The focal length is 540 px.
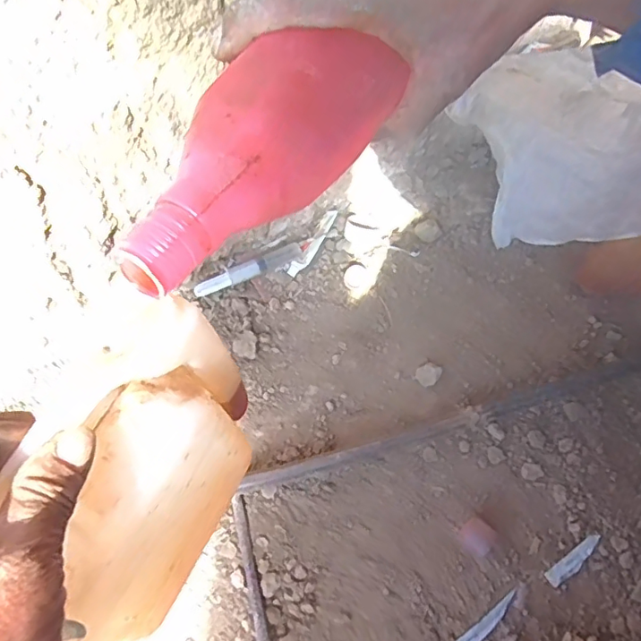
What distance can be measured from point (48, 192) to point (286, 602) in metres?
0.441

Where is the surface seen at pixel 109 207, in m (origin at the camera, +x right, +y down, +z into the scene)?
(-0.189, -0.102, 0.490)

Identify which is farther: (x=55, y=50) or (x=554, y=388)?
(x=554, y=388)

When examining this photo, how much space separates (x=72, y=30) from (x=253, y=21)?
0.177 meters

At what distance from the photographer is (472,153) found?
779 millimetres

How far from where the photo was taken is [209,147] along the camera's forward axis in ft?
0.796

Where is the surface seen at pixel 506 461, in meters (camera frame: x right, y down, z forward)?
(0.210, 0.159, 0.605)

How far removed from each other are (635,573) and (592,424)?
0.510 feet

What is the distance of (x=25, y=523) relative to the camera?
7.30 inches

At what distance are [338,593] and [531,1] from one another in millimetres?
534

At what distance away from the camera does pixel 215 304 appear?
2.145 ft

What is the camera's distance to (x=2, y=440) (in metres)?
0.212

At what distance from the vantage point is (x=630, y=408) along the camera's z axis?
61.8 centimetres

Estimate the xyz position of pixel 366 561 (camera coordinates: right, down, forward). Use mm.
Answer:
(49, 254, 568)

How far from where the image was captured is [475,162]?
77.9cm

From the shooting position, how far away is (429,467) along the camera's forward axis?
1.984 ft

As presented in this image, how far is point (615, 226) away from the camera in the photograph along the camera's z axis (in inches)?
21.63

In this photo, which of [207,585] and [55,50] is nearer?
[55,50]

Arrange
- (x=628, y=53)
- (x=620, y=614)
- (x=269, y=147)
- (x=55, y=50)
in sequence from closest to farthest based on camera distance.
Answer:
(x=269, y=147), (x=628, y=53), (x=55, y=50), (x=620, y=614)

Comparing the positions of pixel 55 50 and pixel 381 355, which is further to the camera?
pixel 381 355

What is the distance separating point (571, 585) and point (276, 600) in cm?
30.7

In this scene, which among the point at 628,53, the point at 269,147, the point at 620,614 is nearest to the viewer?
the point at 269,147

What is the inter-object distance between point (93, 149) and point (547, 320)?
0.544 m
